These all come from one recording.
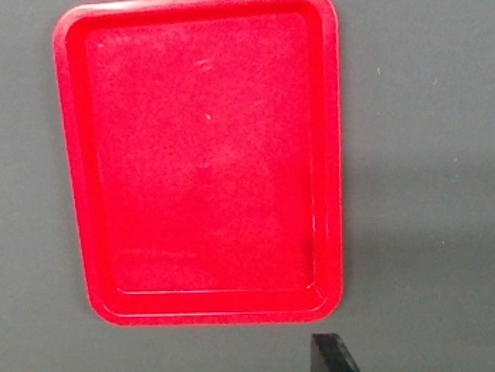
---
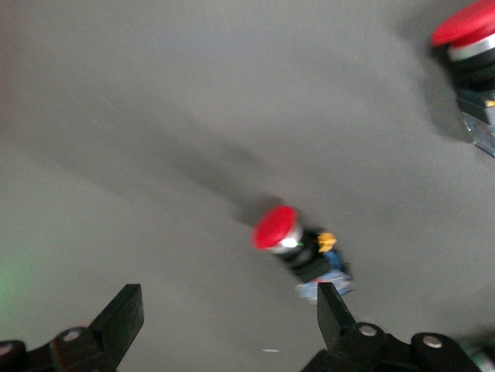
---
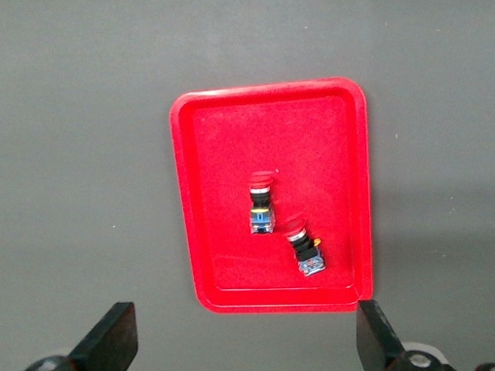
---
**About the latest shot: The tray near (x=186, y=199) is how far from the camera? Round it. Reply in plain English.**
I'd estimate 22 in.

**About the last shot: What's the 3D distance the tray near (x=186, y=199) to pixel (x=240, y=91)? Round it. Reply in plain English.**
They're about 7 in apart.

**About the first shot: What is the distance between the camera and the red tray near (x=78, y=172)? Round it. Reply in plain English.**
Approximately 22 in.

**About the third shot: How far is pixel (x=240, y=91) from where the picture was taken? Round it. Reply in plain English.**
I'd estimate 20 in.

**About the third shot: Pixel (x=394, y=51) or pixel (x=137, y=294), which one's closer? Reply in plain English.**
Pixel (x=394, y=51) is nearer.

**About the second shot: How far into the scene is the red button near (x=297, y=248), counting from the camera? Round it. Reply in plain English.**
9 in.

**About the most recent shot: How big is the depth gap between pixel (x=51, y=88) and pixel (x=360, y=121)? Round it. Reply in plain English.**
Something like 4 in.

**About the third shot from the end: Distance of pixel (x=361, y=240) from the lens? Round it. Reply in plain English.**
Somewhere near 23 in.

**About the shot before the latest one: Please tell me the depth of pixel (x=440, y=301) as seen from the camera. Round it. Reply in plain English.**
About 10 in from the camera.

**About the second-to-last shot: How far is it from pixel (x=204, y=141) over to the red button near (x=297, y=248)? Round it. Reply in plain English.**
Straight line: 4 in.

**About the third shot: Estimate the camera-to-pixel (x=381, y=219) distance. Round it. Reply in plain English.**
It's about 21 in away.

